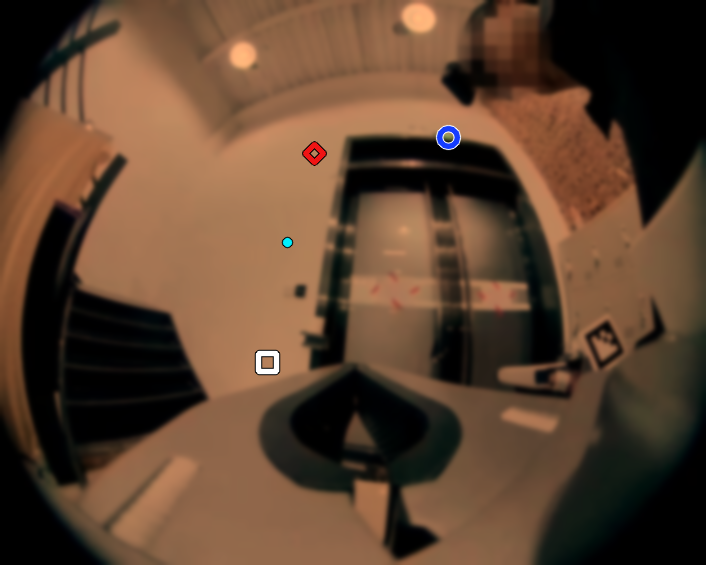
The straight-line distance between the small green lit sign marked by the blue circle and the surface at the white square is 2.88 meters.
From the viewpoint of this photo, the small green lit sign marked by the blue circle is 1.40 meters away.
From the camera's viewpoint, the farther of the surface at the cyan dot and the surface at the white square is the surface at the cyan dot.
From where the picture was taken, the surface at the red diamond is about 1.68 meters away.
